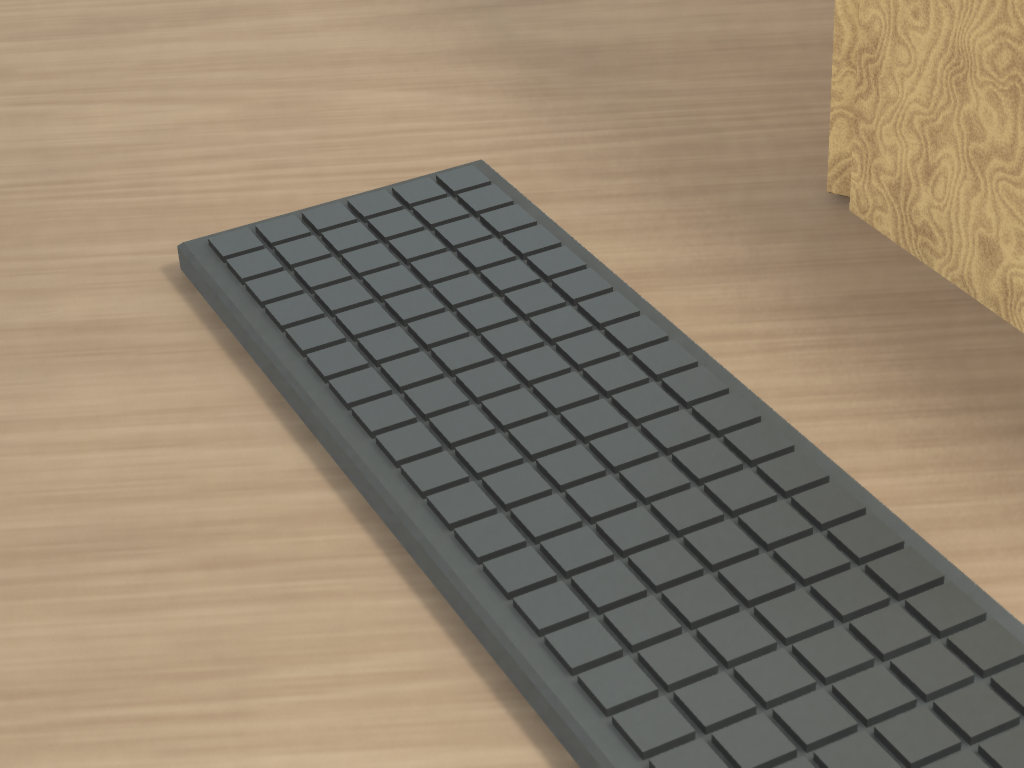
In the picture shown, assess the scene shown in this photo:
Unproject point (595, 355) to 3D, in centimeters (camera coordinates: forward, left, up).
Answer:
(70.1, -2.8, 1.0)

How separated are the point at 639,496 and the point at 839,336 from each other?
135 mm

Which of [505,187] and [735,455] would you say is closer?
[735,455]

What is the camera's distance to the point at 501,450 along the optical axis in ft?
2.157

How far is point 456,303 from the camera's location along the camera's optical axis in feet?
2.408

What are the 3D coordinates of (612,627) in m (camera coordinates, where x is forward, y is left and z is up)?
(0.585, -0.028, -0.068)

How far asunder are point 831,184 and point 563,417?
0.202 m

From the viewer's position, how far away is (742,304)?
75.7 centimetres

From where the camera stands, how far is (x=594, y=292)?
73.6 cm

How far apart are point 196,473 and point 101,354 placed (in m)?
0.088

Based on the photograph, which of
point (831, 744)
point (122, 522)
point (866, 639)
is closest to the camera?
point (831, 744)

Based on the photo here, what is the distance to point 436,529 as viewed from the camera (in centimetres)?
62.9

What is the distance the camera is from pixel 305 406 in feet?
2.280

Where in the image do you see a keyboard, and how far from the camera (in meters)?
[611, 494], 0.635 meters

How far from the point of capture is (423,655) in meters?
0.603

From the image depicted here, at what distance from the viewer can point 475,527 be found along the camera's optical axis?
624 millimetres

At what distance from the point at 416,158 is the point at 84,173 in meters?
0.138

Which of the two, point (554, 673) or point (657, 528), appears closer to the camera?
point (554, 673)
